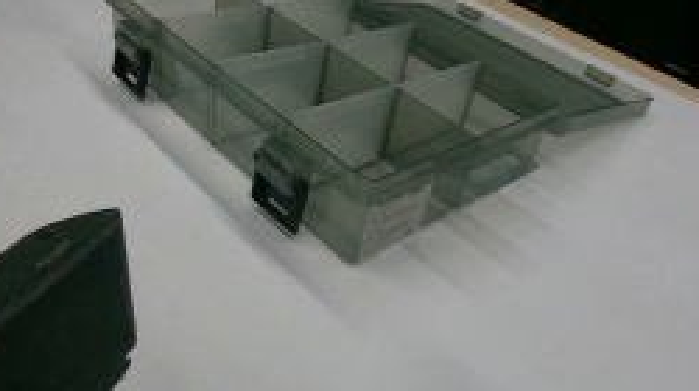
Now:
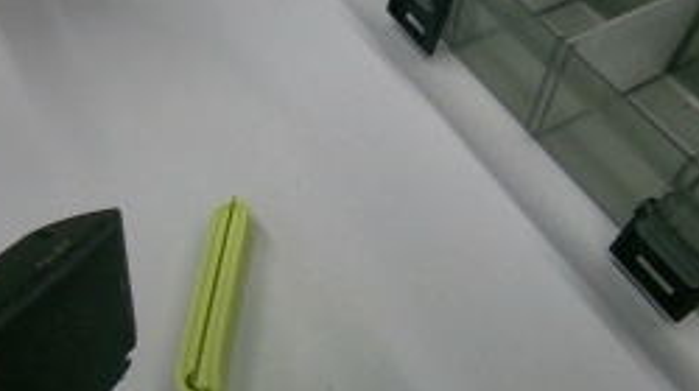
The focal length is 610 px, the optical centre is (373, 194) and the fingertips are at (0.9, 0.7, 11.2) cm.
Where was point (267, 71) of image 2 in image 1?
[5, 105]
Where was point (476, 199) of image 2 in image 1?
[162, 178]
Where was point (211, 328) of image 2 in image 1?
out of view
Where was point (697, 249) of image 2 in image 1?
[285, 168]
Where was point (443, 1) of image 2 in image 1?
[144, 55]
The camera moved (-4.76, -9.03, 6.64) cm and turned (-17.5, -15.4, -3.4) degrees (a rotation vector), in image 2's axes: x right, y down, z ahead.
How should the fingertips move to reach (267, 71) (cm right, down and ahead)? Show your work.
Same point in image 1: (5, 105)
Lens distortion: small
Corrected for the turn = (5, 105) rotated by (17.5, 15.4, 3.4) degrees = (190, -96)
Disparity in y = -96 - 71 = -167 px
Pixels from centre = -96 - 194 = -290 px
Depth = (focal length * move down - pixels from centre * move ahead) / disparity = (610 * (-9.03) - (-290) * 6.64) / (-167) = (-5508.3 - (-1925.6)) / (-167) = -3582.7 / (-167) = 21.5 cm
Right of the camera = (x - centre x) * depth / focal length = (267 - 373) * 21.5 / 610 = -3.7 cm
Down from the camera = (y - centre y) * depth / focal length = (71 - 194) * 21.5 / 610 = -4.3 cm
Offset = (right, down, depth) - fingertips = (-3.7, -4.3, 21.5) - (0.9, 0.7, 11.2) = (-4.6, -5.0, 10.3) cm
Would the fingertips close on that exact spot? no
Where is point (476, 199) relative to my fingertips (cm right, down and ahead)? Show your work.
Same point in image 1: (162, 178)
Lens distortion: small
Corrected for the turn = (162, 178) rotated by (17.5, 15.4, 3.4) degrees = (335, -19)
Disparity in y = -19 - 199 = -218 px
Pixels from centre = -19 - 194 = -213 px
Depth = (focal length * move down - pixels from centre * move ahead) / disparity = (610 * (-9.03) - (-213) * 6.64) / (-218) = (-5508.3 - (-1414.32)) / (-218) = -4093.98 / (-218) = 18.8 cm
Right of the camera = (x - centre x) * depth / focal length = (476 - 373) * 18.8 / 610 = 3.2 cm
Down from the camera = (y - centre y) * depth / focal length = (199 - 194) * 18.8 / 610 = 0.2 cm
Offset = (right, down, depth) - fingertips = (3.2, 0.2, 18.8) - (0.9, 0.7, 11.2) = (2.3, -0.5, 7.6) cm
Would the fingertips close on that exact spot? no
